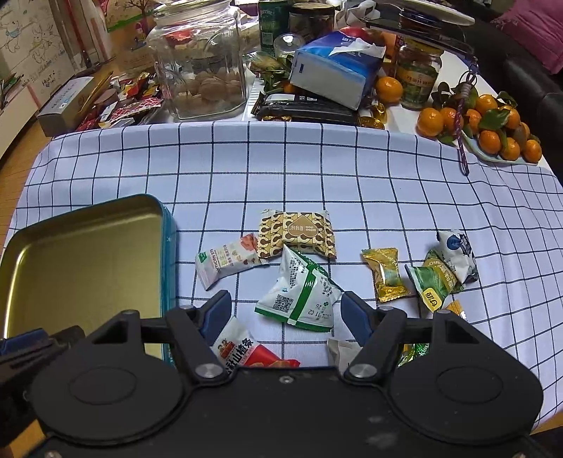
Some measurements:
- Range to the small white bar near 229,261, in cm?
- 21.7 cm
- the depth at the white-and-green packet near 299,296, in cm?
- 18.4 cm
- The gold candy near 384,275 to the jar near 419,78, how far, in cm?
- 30.0 cm
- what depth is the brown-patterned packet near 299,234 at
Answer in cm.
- 22.3 cm
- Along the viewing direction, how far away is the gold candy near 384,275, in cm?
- 20.6 cm
